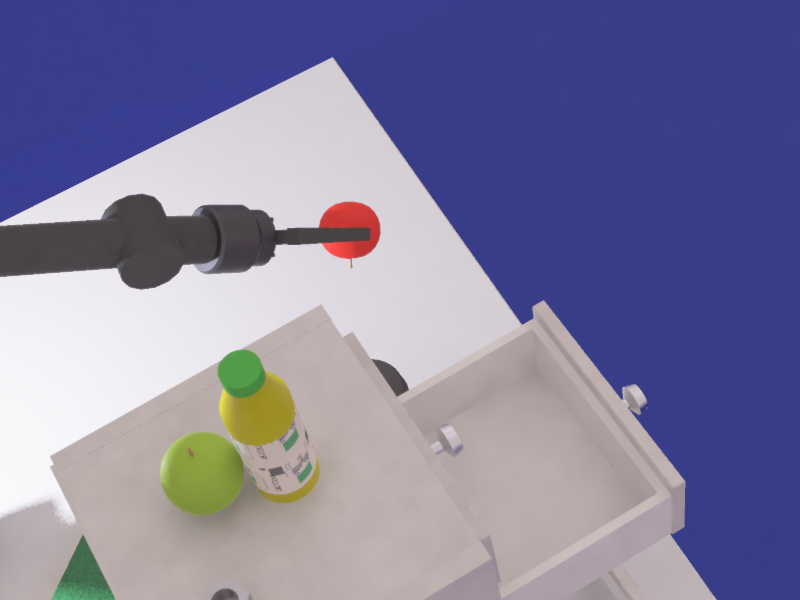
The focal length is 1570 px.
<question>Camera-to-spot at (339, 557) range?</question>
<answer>Somewhere near 3.7 ft.</answer>
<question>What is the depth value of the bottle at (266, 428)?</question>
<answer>Looks like 3.5 ft.</answer>
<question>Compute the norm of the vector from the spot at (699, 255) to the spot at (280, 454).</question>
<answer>Around 6.7 ft.</answer>
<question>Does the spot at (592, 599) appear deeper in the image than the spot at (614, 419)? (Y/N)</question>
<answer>Y</answer>
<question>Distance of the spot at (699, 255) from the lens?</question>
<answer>It's about 9.9 ft away.</answer>
